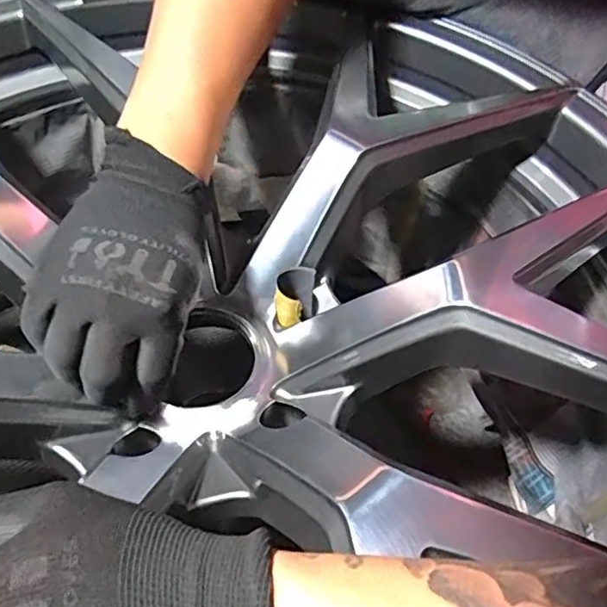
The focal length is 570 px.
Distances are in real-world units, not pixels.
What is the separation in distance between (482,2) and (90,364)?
38.8cm

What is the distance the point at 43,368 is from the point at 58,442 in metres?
0.044

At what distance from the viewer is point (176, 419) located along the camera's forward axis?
1.158 ft

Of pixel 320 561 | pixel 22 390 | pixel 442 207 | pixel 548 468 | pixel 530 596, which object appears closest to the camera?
pixel 530 596

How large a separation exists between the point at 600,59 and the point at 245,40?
0.301 metres

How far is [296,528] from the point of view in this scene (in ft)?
0.997

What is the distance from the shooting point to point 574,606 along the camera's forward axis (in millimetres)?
159

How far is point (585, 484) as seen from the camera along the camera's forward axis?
0.411 m

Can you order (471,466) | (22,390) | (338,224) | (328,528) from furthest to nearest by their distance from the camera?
(471,466), (338,224), (22,390), (328,528)

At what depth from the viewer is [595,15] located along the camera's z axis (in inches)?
17.87

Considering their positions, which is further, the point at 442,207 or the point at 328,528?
the point at 442,207

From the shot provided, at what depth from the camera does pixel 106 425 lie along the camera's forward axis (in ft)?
1.121

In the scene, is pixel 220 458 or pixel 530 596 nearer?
pixel 530 596

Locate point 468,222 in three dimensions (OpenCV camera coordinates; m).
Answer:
(0.148, -0.073, 0.514)

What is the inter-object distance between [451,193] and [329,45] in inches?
6.65

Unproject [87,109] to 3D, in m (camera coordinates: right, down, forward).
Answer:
(-0.195, -0.175, 0.512)

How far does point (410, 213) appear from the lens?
575mm

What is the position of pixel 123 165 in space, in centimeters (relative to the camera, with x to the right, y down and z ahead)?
(-10.1, -7.8, 32.0)

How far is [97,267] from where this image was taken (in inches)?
11.29

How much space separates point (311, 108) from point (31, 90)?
0.792ft

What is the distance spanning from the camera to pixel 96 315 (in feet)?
0.950

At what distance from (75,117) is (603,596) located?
51.6 centimetres

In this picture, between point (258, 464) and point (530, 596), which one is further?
point (258, 464)
